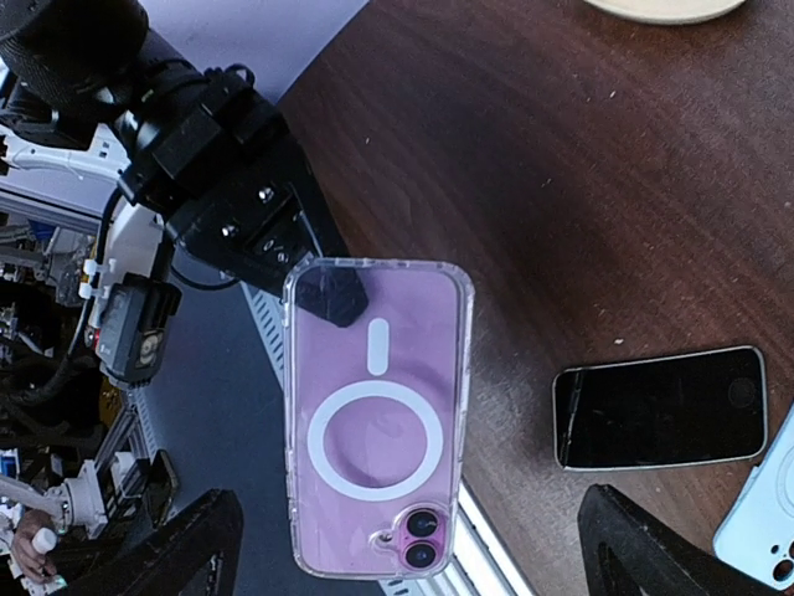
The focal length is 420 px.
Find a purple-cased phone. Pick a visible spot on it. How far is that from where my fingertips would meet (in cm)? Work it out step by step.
Where the fingertips would meet: pixel (409, 520), depth ≈ 9.2 cm
Purple-cased phone: pixel (376, 388), depth ≈ 17.1 cm
Forward = object depth - fingertip depth = 17.1 - 9.2 = 7.9 cm
Right of the fingertips ≈ -1.3 cm
Down from the fingertips ≈ -1.6 cm
Distance = √(forward² + right² + down²) = √(7.9² + (-1.3)² + (-1.6)²) = 8.2 cm
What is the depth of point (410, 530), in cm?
16.9
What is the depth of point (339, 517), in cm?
16.8
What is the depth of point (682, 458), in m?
0.214
